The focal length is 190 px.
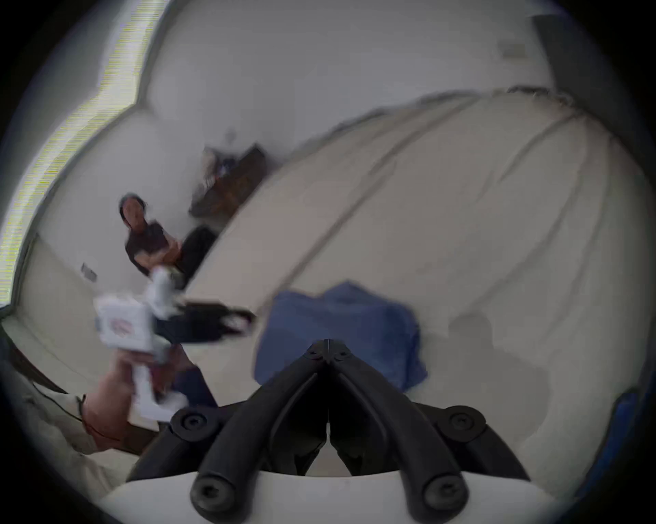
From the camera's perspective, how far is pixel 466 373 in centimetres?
15.2

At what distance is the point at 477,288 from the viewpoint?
0.20 m

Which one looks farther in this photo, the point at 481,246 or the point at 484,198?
the point at 484,198

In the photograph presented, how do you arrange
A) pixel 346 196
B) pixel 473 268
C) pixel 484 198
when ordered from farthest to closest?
pixel 346 196
pixel 484 198
pixel 473 268

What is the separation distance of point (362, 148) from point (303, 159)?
451 millimetres

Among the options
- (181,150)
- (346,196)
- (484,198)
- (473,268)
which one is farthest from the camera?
(181,150)

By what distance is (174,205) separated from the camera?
1658 millimetres

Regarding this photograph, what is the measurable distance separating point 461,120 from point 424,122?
0.14m

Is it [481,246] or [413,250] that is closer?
[481,246]

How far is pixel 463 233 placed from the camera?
25.3 centimetres

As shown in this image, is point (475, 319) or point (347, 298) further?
point (347, 298)

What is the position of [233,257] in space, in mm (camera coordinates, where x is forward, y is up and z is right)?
(688, 18, -361)

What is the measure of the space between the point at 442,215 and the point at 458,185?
3.51 inches

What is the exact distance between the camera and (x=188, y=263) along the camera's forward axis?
102.3 cm

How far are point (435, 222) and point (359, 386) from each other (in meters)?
0.31

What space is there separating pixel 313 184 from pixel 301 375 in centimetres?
66.1

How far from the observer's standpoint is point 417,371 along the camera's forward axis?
0.18 meters

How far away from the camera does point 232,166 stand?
1.29m

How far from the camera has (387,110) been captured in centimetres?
82.7

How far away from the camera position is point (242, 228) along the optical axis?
2.730 feet

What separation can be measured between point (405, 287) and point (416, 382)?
0.432 feet

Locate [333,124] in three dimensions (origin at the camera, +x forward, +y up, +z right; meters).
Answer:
(1.110, 0.944, 0.039)

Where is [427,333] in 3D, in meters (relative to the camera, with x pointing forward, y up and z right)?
(0.207, -0.087, 0.121)
